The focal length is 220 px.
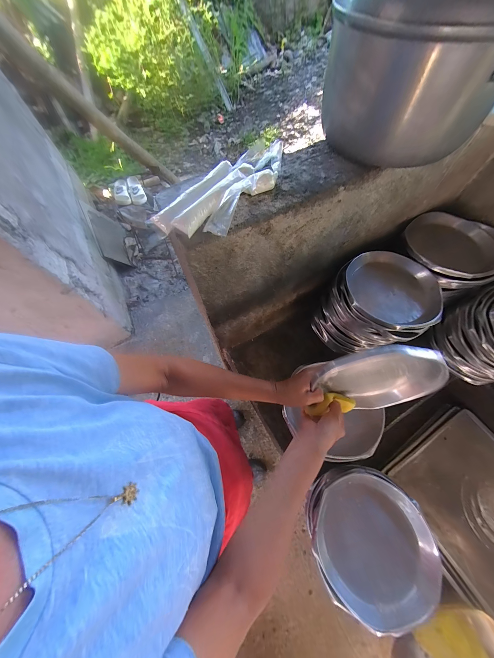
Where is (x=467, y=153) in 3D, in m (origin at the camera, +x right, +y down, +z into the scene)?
(0.434, -0.345, 0.435)

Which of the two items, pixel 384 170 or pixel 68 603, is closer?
pixel 68 603

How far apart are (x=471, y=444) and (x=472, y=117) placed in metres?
0.76

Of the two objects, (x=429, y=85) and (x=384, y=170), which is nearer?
(x=429, y=85)

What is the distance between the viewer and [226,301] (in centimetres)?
42.1

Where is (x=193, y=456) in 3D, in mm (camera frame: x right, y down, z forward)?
(-70, 167, 290)

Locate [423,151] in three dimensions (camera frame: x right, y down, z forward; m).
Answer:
(0.250, -0.250, 0.312)

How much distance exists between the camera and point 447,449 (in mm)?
618

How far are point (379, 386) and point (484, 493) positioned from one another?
1.649 ft

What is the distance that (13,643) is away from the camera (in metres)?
0.11

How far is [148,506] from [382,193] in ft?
1.82

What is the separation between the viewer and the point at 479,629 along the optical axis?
37.6cm

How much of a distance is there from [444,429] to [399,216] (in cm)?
60.6

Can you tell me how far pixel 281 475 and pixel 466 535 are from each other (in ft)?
1.98

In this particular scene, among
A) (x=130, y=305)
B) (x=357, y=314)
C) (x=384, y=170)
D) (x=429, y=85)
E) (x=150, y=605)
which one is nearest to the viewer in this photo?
(x=150, y=605)

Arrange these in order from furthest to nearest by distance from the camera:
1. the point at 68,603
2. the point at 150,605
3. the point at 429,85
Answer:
the point at 429,85 > the point at 150,605 > the point at 68,603

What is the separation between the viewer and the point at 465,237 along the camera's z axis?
0.53 meters

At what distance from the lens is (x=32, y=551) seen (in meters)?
0.13

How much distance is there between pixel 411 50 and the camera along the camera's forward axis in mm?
257

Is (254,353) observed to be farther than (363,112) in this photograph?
Yes

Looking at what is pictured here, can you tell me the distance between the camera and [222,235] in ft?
0.92

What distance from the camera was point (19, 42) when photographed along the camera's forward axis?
1096 millimetres

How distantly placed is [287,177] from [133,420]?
38.4 centimetres
